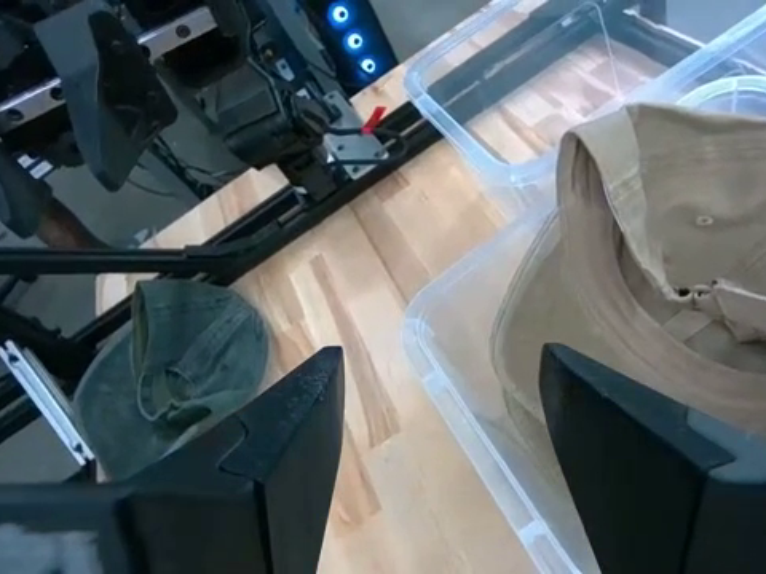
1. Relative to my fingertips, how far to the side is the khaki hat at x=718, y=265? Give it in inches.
Best guess: 6.6 inches to the right.
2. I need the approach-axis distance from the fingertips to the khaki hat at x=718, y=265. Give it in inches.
Approx. 7.2 inches.
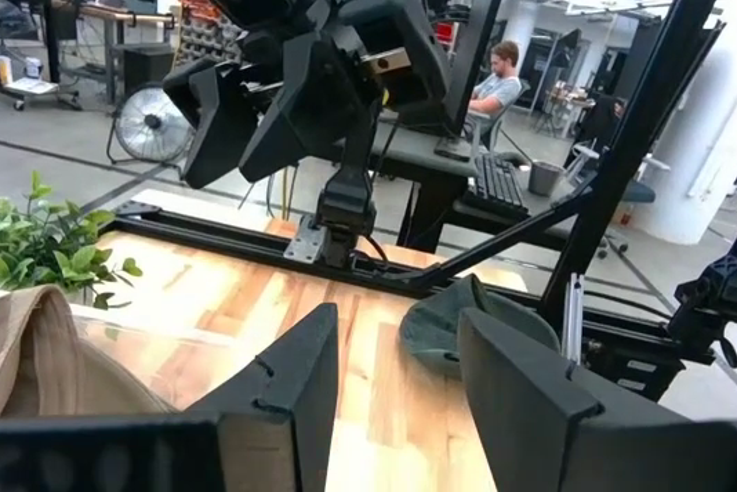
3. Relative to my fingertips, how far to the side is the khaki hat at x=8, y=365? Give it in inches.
Best guess: 9.2 inches to the left.
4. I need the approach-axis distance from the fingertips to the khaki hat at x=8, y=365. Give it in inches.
Approx. 5.4 inches.
